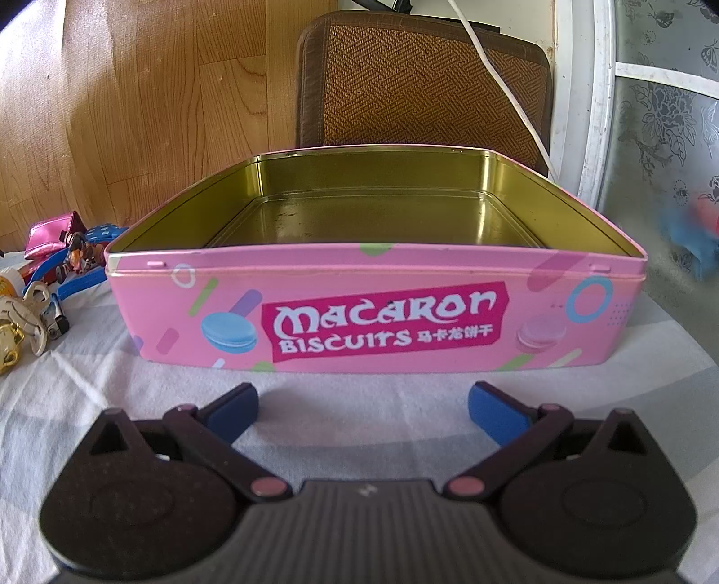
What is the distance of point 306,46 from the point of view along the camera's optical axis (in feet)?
1.011

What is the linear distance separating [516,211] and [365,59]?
0.260 m

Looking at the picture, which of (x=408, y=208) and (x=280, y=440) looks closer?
(x=280, y=440)

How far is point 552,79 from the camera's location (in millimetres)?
361

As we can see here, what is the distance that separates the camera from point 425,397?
15.3cm

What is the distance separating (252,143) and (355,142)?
140mm

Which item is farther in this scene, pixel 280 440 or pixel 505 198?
pixel 505 198

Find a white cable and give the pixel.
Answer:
[496,76]

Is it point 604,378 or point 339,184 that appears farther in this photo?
point 339,184

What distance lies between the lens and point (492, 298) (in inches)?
5.36

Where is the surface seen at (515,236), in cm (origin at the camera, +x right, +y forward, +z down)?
(14.8, 30.8, -7.6)

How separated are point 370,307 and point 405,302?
15 millimetres

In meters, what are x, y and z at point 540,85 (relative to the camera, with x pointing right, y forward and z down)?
(0.257, 0.365, -0.338)

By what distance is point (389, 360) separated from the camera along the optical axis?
158 mm

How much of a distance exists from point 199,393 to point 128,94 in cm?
43.6

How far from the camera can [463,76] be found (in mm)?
349

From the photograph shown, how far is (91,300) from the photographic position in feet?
0.732

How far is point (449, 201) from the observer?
395 mm
